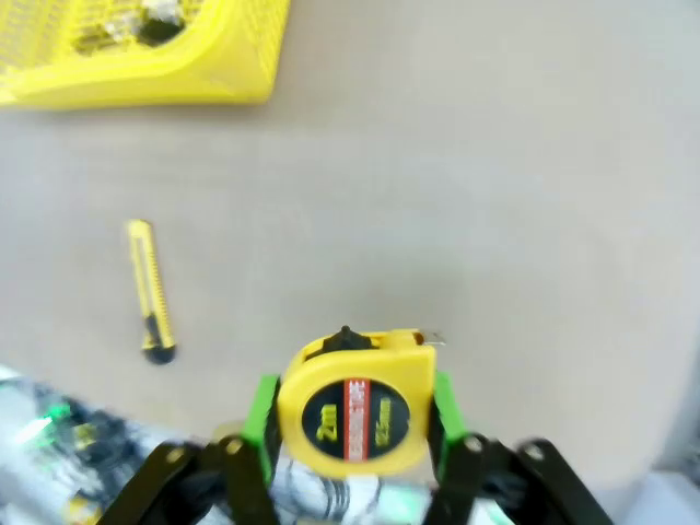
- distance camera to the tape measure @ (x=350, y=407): 4.8in.
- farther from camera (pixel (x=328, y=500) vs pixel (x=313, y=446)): Pixel (x=328, y=500).
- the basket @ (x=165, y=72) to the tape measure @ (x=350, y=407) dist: 5.9in.
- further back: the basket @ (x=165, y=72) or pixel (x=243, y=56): Pixel (x=243, y=56).
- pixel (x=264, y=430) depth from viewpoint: 4.2in.
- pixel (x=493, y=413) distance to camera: 13.9in.
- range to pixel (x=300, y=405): 4.8in.
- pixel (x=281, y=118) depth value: 12.7in.
